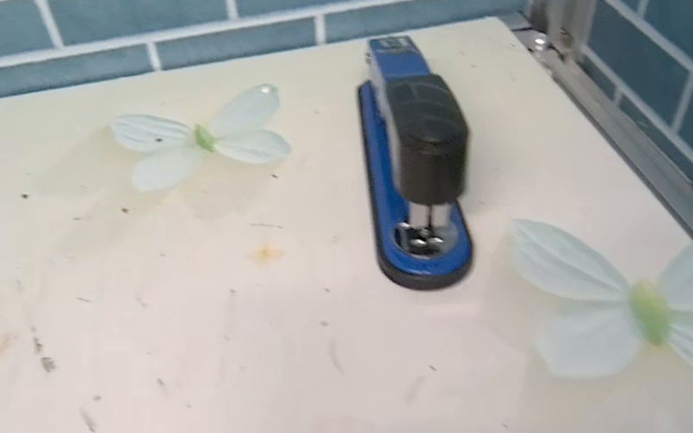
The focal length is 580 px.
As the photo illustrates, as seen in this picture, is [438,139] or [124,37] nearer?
[438,139]

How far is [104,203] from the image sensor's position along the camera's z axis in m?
0.300

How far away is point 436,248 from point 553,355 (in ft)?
0.203

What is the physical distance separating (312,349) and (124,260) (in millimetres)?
106

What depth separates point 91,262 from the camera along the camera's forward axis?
26.8cm

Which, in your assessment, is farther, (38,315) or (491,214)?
(491,214)

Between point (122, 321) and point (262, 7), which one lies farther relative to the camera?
point (262, 7)

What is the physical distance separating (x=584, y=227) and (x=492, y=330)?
74 mm

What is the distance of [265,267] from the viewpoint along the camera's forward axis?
260mm

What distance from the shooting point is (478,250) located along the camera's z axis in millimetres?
263

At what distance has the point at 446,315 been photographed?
0.773ft

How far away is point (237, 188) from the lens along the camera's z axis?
0.999 ft

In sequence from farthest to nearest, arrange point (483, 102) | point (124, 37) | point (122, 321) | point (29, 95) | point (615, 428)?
1. point (124, 37)
2. point (29, 95)
3. point (483, 102)
4. point (122, 321)
5. point (615, 428)

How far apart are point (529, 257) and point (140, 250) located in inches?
7.02

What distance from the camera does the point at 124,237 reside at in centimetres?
28.1

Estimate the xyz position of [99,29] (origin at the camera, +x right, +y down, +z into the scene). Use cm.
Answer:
(-17.6, -12.1, 42.0)

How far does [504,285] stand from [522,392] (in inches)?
1.96

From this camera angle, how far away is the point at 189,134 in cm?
34.3

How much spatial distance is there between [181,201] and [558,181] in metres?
0.189

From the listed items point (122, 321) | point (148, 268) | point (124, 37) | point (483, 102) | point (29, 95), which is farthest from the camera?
point (124, 37)

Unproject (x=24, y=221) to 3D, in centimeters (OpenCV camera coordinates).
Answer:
(-16.6, 0.4, 29.2)

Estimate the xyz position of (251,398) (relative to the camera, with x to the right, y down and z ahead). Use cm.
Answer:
(-3.5, 6.4, 20.9)

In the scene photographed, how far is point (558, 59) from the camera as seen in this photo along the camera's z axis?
1.390 feet
